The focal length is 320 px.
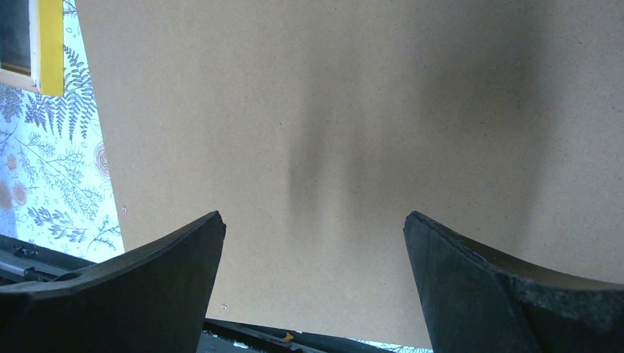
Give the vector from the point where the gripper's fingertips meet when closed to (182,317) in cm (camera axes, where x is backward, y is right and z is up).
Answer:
(4.5, -4.3, -2.7)

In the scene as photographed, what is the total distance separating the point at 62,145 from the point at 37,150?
0.162 feet

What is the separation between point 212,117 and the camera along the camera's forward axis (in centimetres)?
24.9

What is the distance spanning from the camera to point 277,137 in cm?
23.0

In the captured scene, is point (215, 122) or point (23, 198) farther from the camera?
point (23, 198)

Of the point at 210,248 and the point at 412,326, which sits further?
the point at 412,326

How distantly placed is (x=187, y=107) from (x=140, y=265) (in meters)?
0.201

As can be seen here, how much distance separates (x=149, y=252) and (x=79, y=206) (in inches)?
12.55

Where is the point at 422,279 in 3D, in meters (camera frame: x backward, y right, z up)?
(-0.125, 0.042, -0.039)

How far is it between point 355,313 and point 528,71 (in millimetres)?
184

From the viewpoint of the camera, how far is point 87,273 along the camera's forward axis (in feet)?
0.263

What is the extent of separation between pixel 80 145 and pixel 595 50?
0.412 metres

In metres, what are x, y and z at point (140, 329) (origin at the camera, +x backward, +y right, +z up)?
(-0.080, -0.044, -0.038)

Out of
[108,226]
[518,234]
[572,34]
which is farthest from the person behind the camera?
[108,226]

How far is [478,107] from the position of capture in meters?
0.176

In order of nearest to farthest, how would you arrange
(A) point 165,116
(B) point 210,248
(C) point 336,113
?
1. (B) point 210,248
2. (C) point 336,113
3. (A) point 165,116

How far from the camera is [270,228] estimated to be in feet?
0.801

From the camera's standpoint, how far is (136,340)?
7.8cm

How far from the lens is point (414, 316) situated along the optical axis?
0.209m

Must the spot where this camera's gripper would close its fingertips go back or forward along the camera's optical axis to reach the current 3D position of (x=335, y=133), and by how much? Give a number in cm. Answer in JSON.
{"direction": "forward", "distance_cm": 6.2}

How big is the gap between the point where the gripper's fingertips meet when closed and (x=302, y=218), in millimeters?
83

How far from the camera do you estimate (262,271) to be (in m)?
0.254

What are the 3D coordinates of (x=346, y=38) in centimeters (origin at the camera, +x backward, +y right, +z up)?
(-19.9, 2.0, 8.9)

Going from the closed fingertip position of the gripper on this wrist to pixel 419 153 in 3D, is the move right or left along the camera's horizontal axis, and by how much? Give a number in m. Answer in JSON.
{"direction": "right", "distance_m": 0.064}

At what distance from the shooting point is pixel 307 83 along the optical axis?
0.702ft

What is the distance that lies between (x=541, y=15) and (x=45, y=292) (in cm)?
21.8

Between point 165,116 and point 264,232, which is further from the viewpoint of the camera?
point 165,116
